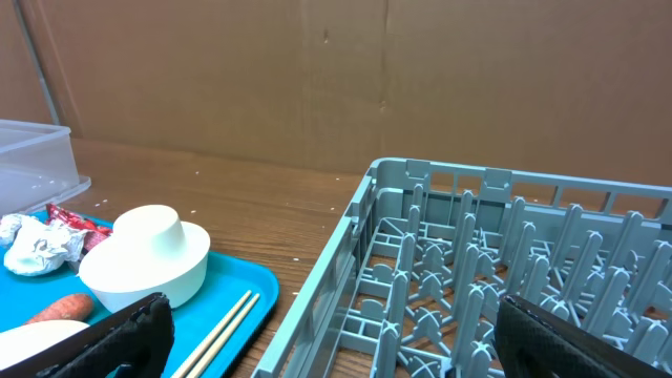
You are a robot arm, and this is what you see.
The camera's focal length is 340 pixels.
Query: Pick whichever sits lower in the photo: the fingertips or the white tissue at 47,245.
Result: the fingertips
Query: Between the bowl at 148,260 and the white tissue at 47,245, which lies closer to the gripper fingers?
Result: bowl
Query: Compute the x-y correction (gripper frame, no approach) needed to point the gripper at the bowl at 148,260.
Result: left: 0.175 m / down: 0.124 m
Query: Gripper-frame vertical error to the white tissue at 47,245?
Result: down: 0.140 m
